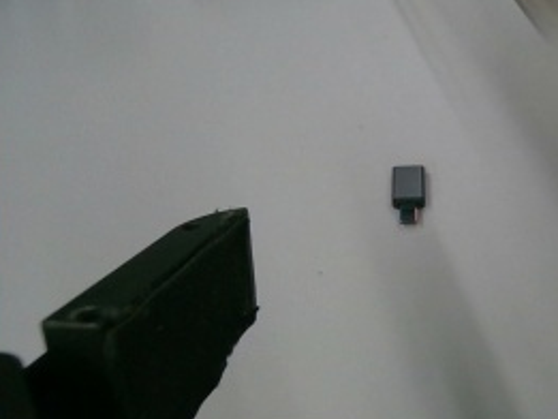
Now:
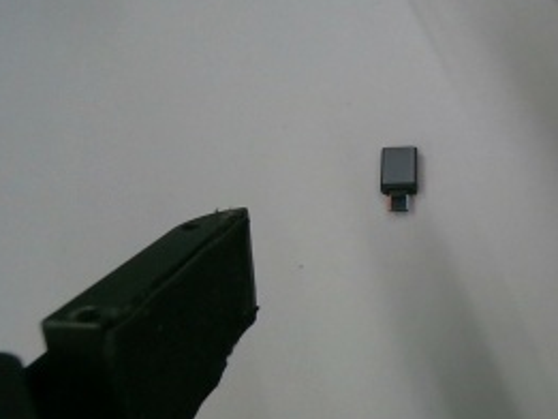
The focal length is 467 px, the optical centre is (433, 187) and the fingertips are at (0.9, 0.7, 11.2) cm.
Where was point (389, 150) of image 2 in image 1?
[399, 169]
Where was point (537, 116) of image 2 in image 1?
[530, 140]
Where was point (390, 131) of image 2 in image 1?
[397, 151]
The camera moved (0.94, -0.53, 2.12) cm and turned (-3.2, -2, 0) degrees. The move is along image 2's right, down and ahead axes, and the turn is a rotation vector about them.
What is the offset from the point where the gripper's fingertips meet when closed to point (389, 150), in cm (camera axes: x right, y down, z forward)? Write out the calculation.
Same point in image 1: (399, 169)
Lens distortion: small
With the camera's turn undone = (399, 169) rotated by (3.2, 2, 0) degrees = (415, 143)
Parallax in x = 415 - 389 = 26 px
Pixels from centre = 415 - 433 = -18 px
Depth = (focal length * move right - pixels from centre * move ahead) / parallax = (467 * 0.94 - (-18) * 2.12) / 26 = (438.98 - (-38.16)) / 26 = 477.14 / 26 = 18.4 cm
Right of the camera = (x - centre x) * depth / focal length = (389 - 433) * 18.4 / 467 = -1.7 cm
Down from the camera = (y - centre y) * depth / focal length = (150 - 187) * 18.4 / 467 = -1.5 cm
Offset = (right, down, depth) - fingertips = (-1.7, -1.5, 18.4) - (0.9, 0.7, 11.2) = (-2.6, -2.2, 7.2) cm
Is that point where the fingertips would close? no
